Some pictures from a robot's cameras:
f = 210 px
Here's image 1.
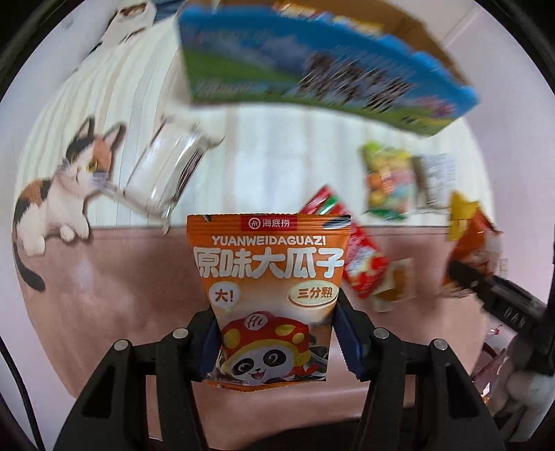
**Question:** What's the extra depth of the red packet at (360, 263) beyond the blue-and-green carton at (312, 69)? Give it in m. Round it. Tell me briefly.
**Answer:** by 0.08 m

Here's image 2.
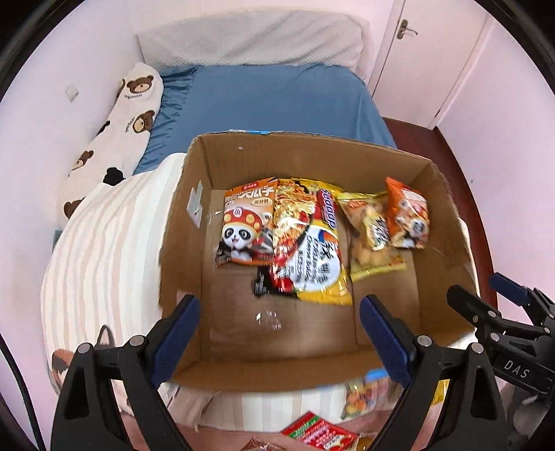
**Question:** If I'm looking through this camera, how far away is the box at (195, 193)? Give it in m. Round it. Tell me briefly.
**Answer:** Maybe 0.22 m.

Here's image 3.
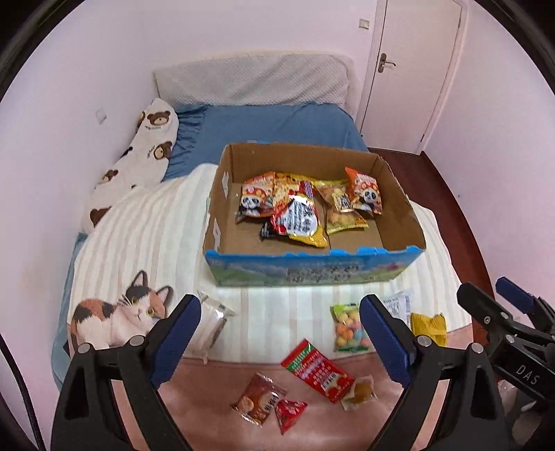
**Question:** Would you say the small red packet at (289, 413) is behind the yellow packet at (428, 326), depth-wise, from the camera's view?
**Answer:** no

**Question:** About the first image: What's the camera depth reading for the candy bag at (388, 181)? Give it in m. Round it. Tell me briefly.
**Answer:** 0.20 m.

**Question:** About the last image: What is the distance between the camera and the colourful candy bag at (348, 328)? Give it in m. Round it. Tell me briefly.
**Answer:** The camera is 0.33 m from the colourful candy bag at (348, 328).

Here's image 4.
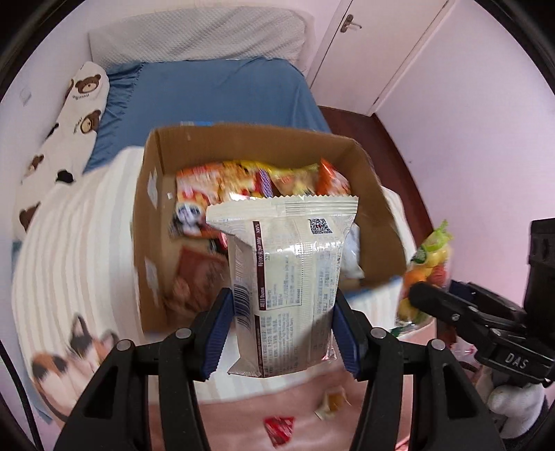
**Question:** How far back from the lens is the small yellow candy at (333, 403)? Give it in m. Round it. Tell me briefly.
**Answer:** 0.30 m from the camera.

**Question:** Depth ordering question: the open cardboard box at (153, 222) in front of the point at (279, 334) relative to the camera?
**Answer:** no

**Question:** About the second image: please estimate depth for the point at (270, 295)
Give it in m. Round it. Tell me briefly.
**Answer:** I'd estimate 0.25 m.

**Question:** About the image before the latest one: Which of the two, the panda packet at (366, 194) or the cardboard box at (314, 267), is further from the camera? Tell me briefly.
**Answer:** It's the panda packet.

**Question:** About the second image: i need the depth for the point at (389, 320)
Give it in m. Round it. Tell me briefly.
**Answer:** The depth is 0.08 m.

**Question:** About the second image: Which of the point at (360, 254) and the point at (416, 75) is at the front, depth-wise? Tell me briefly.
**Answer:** It's the point at (360, 254).

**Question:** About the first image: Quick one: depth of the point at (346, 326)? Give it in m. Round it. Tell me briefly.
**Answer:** Somewhere near 0.08 m.

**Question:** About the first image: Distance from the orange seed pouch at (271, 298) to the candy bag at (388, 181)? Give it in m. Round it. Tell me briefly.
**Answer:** ~0.18 m

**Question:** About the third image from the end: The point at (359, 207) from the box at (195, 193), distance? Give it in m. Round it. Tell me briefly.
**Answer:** Looks like 0.22 m.

